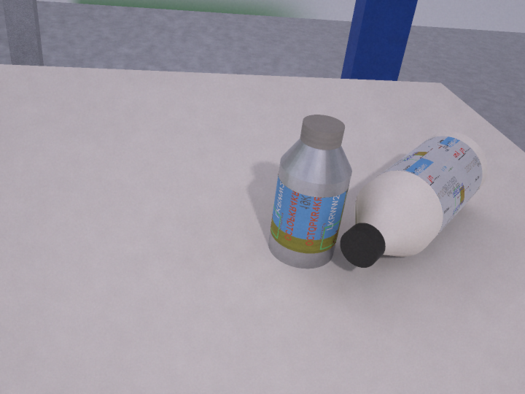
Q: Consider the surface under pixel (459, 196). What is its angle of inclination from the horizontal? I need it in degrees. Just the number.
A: 70
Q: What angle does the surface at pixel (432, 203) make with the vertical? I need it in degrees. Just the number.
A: 43
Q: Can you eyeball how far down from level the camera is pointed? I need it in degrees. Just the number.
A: 32
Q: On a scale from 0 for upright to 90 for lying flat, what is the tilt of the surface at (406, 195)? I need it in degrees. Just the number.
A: 57
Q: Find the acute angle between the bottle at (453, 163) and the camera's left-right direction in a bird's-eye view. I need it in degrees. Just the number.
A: 52
